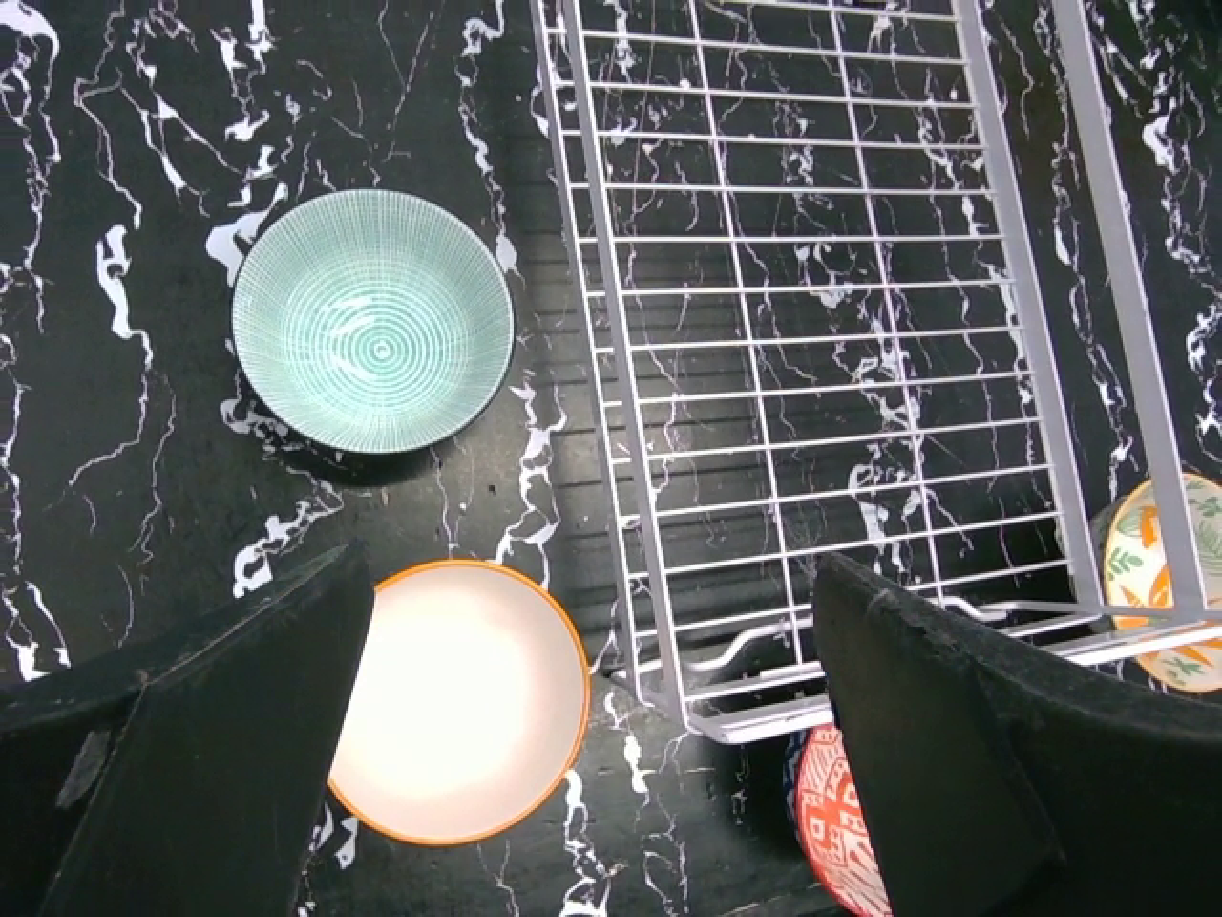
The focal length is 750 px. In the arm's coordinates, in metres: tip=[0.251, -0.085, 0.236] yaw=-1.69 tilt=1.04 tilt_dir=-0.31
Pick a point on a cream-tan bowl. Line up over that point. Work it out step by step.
Cream-tan bowl: pixel (468, 707)
Spot straight below the gripper: (473, 563)
Gap right in the image ≈ 0.005 m
Gap up in the image ≈ -0.063 m
Image right, in the arm's axes = (cos(yaw), sin(yaw)) = (cos(-1.69), sin(-1.69)) = (-0.119, -0.993)
Image up, in the arm's axes = (-sin(yaw), cos(yaw)) = (0.993, -0.119)
Move = gap right · image right + gap up · image up = 0.005 · (-0.119, -0.993) + (-0.063) · (0.993, -0.119) = (-0.063, 0.003) m
New position = tip + move = (0.251, -0.085) + (-0.063, 0.003) = (0.188, -0.082) m
Length of the move = √((-0.063)² + 0.003²) = 0.063 m
Lined up already (within 0.02 m)? 0.063 ≥ 0.02, so no
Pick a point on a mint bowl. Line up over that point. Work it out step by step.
Mint bowl: pixel (371, 304)
Spot straight below the gripper: (473, 563)
Gap right in the image ≈ -0.045 m
Gap up in the image ≈ 0.117 m
Image right, in the arm's axes = (cos(yaw), sin(yaw)) = (cos(-1.69), sin(-1.69)) = (-0.119, -0.993)
Image up, in the arm's axes = (-sin(yaw), cos(yaw)) = (0.993, -0.119)
Move = gap right · image right + gap up · image up = -0.045 · (-0.119, -0.993) + 0.117 · (0.993, -0.119) = (0.122, 0.031) m
New position = tip + move = (0.251, -0.085) + (0.122, 0.031) = (0.373, -0.054) m
Length of the move = √(0.122² + 0.031²) = 0.126 m
Lined up already (within 0.02 m)? 0.126 ≥ 0.02, so no
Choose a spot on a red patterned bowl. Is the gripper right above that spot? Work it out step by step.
Red patterned bowl: pixel (829, 820)
Spot straight below the gripper: (473, 563)
Gap right in the image ≈ 0.187 m
Gap up in the image ≈ -0.128 m
Image right, in the arm's axes = (cos(yaw), sin(yaw)) = (cos(-1.69), sin(-1.69)) = (-0.119, -0.993)
Image up, in the arm's axes = (-sin(yaw), cos(yaw)) = (0.993, -0.119)
Move = gap right · image right + gap up · image up = 0.187 · (-0.119, -0.993) + (-0.128) · (0.993, -0.119) = (-0.149, -0.170) m
New position = tip + move = (0.251, -0.085) + (-0.149, -0.170) = (0.102, -0.255) m
Length of the move = √((-0.149)² + (-0.170)²) = 0.226 m
Lined up (within 0.02 m)? 0.226 ≥ 0.02, so no
